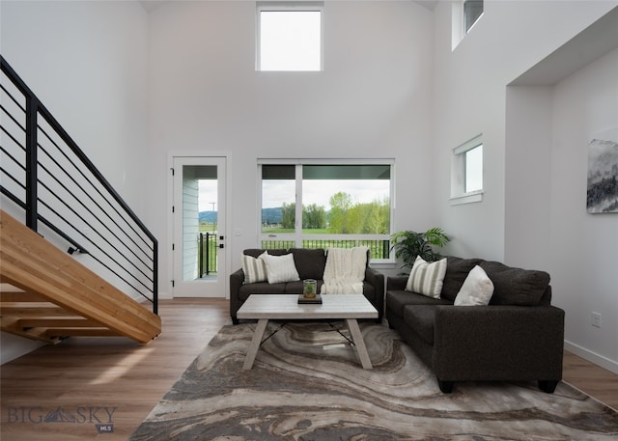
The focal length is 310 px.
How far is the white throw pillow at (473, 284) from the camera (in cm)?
240.4
